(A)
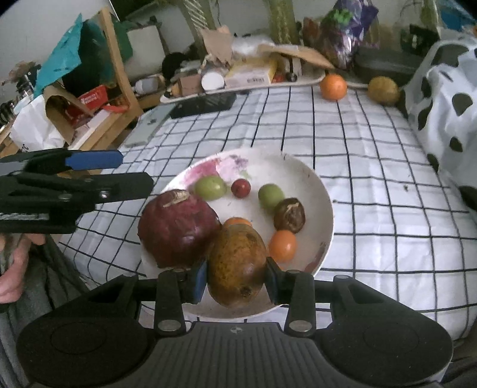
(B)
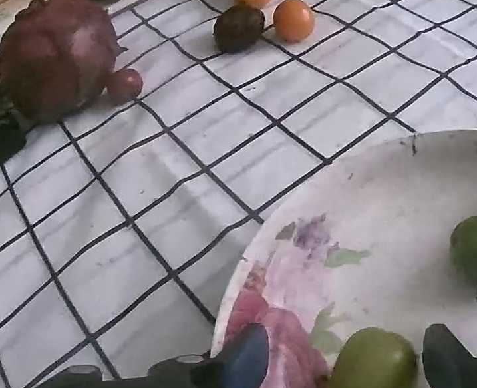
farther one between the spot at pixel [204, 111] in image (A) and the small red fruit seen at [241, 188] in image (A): the spot at pixel [204, 111] in image (A)
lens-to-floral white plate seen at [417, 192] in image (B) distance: 20.1cm
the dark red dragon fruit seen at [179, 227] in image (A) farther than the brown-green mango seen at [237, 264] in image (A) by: 5.5cm
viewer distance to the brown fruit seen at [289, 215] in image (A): 20.1cm
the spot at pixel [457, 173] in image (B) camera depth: 19.8cm
